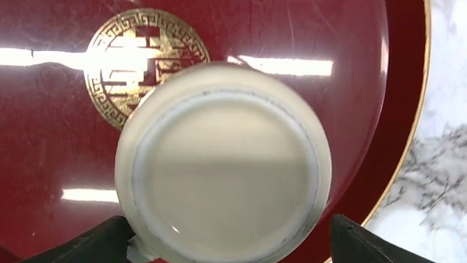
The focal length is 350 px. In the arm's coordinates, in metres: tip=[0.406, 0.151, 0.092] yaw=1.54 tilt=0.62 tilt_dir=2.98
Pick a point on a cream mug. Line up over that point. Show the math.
Cream mug: at (224, 166)
Where the gripper would land: (227, 224)
Error right in the picture ~ -0.001 m
Error up in the picture ~ 0.028 m
Picture right, in the arm's axes = (cos(yaw), sin(yaw)) = (cos(1.54), sin(1.54)) = (0.031, 1.000)
Picture up, in the arm's axes = (-sin(yaw), cos(yaw)) = (-1.000, 0.031)
Move = error right * picture right + error up * picture up = -0.001 * (0.031, 1.000) + 0.028 * (-1.000, 0.031) = (-0.028, 0.000) m
New position = tip + move = (0.406, 0.151) + (-0.028, 0.000) = (0.378, 0.151) m
Distance to move = sqrt((-0.028)**2 + 0.000**2) = 0.028 m
Lined up already (within 0.02 m)? 0.028 >= 0.02, so no
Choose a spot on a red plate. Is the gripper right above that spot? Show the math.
Red plate: at (339, 29)
Where the gripper would land: (227, 224)
Error right in the picture ~ 0.070 m
Error up in the picture ~ 0.087 m
Picture right, in the arm's axes = (cos(yaw), sin(yaw)) = (cos(1.54), sin(1.54)) = (0.031, 1.000)
Picture up, in the arm's axes = (-sin(yaw), cos(yaw)) = (-1.000, 0.031)
Move = error right * picture right + error up * picture up = 0.070 * (0.031, 1.000) + 0.087 * (-1.000, 0.031) = (-0.085, 0.073) m
New position = tip + move = (0.406, 0.151) + (-0.085, 0.073) = (0.321, 0.224) m
Distance to move = sqrt((-0.085)**2 + 0.073**2) = 0.112 m
Lined up (within 0.02 m)? 0.112 >= 0.02, so no
